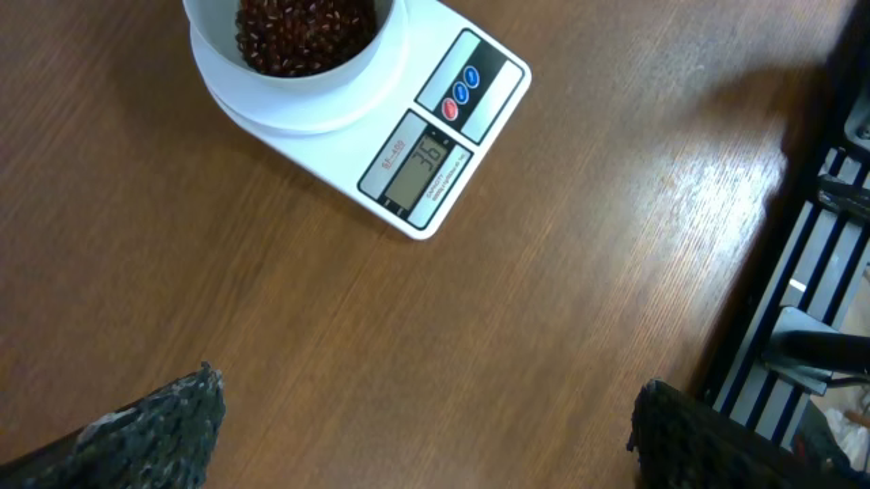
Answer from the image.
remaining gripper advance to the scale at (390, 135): 9.3 inches
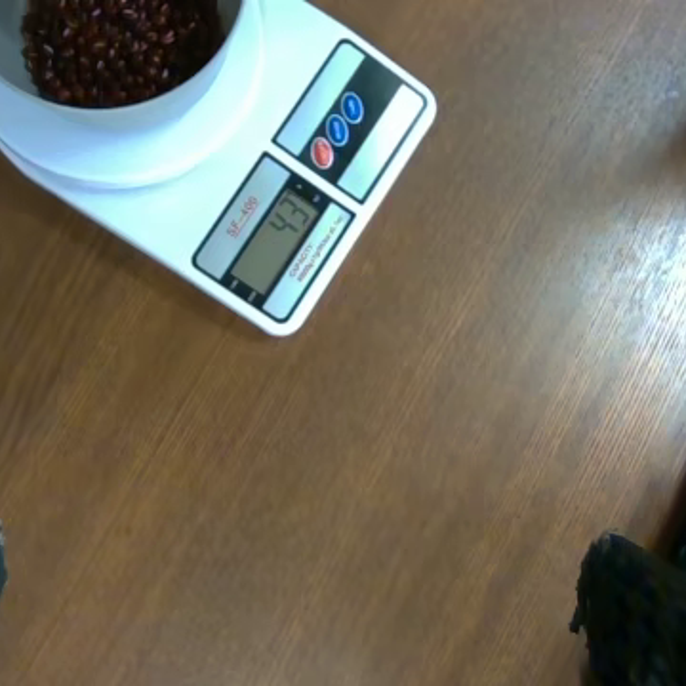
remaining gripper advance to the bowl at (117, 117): 7.5 inches
